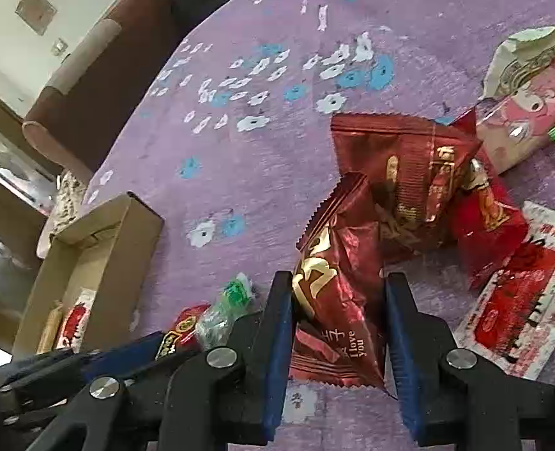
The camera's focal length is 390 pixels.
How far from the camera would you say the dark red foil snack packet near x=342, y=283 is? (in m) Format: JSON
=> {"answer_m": 0.107}
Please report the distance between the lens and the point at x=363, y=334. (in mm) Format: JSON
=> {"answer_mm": 101}
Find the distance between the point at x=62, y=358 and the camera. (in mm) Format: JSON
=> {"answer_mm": 204}
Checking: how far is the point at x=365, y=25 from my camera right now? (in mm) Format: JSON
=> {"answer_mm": 270}
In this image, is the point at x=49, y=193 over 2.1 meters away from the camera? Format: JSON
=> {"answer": true}
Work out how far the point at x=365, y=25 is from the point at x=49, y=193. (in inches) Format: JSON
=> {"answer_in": 132.1}
